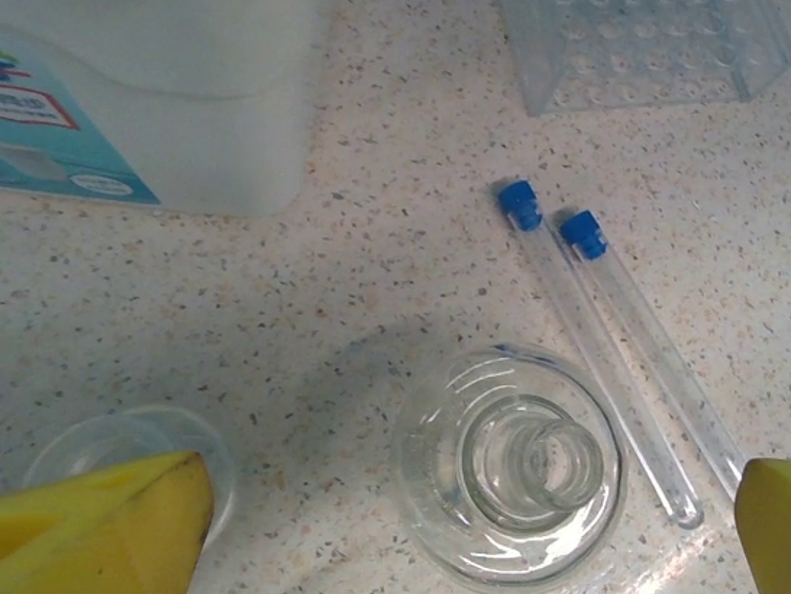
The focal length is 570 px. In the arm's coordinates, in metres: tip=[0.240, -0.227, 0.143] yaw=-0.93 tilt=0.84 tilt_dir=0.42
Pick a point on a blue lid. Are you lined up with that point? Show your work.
Blue lid: pixel (581, 231)
Where the gripper would land, going straight down: (392, 481)
Error right in the image ≈ 0.078 m
Error up in the image ≈ 0.106 m
Image right, in the arm's axes = (cos(yaw), sin(yaw)) = (cos(-0.93), sin(-0.93)) = (0.598, -0.802)
Image up, in the arm's axes = (-sin(yaw), cos(yaw)) = (0.802, 0.598)
Move = error right × image right + error up × image up = 0.078 × (0.598, -0.802) + 0.106 × (0.802, 0.598) = (0.132, 0.001) m
New position = tip + move = (0.240, -0.227) + (0.132, 0.001) = (0.372, -0.226) m
Length of the move = √(0.132² + 0.001²) = 0.132 m
Lined up (within 0.02 m)? 0.132 ≥ 0.02, so no
